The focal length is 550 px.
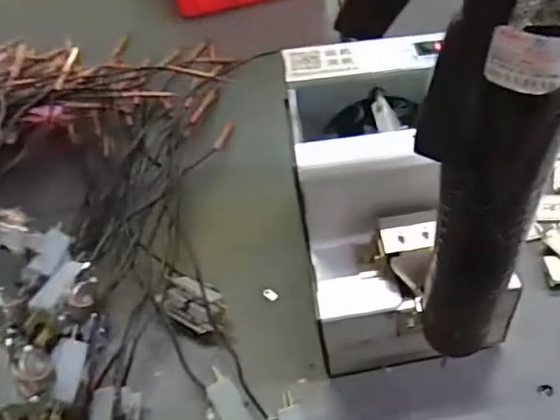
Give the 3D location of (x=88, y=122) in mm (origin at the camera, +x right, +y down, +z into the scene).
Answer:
(-184, -87, 582)

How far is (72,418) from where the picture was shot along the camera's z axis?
0.360 metres

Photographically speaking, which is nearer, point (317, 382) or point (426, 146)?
point (426, 146)

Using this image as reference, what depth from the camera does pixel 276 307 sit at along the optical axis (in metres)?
0.422

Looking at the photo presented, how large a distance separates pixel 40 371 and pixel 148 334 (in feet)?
0.304

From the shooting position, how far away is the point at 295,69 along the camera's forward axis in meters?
0.367

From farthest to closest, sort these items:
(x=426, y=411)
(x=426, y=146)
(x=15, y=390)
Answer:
(x=426, y=411), (x=15, y=390), (x=426, y=146)

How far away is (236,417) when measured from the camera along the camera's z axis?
34.3cm

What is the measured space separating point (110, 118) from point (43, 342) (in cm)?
25.0

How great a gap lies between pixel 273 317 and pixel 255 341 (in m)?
0.022

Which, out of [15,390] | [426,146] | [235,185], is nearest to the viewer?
[426,146]

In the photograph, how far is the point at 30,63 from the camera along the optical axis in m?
0.561

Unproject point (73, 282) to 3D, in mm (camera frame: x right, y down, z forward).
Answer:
(-125, 45, 369)

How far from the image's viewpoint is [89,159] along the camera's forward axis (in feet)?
1.748

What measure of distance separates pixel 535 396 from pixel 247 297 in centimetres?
22.0

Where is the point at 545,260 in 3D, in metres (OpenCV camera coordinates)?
(0.206, 0.040, 0.396)

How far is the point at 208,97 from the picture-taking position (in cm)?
56.5

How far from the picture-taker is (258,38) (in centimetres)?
78.5

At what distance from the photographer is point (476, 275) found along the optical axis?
210mm

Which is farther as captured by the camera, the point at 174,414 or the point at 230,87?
the point at 230,87

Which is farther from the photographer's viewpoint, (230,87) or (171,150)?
(230,87)

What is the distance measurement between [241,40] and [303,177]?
1.727 feet

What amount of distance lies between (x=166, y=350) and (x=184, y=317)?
0.029 metres
